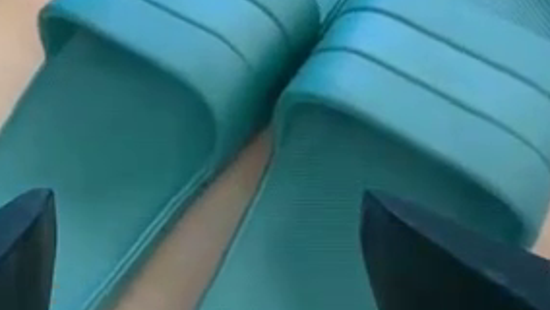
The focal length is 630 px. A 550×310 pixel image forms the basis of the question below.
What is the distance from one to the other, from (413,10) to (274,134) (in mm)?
70

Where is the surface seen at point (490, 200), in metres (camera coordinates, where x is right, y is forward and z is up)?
(0.072, 0.232, -0.015)

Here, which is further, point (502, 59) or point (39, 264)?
point (502, 59)

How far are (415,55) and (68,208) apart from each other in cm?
14.8

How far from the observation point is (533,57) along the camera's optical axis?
244mm

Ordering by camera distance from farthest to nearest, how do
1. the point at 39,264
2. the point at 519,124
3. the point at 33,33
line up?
the point at 33,33
the point at 519,124
the point at 39,264

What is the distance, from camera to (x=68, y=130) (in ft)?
0.869

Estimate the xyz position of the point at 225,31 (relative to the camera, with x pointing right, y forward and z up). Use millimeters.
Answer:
(-19, 239, 47)

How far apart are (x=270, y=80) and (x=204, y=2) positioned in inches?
1.57

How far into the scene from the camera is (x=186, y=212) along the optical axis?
0.277m

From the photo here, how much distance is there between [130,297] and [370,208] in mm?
181

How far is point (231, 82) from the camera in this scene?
23.6 cm

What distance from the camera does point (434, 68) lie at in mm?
233

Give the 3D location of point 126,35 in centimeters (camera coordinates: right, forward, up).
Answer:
(-5.7, 23.6, 4.6)

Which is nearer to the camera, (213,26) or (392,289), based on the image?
(392,289)

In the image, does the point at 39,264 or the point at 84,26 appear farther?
the point at 84,26

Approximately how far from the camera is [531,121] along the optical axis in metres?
0.232

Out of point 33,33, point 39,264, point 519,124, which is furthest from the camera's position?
point 33,33

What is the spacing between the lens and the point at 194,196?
26.7cm

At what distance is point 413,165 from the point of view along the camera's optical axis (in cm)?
24.9

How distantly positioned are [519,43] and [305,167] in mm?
90

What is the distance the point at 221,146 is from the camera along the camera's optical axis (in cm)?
24.6

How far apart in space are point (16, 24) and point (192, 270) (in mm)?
159
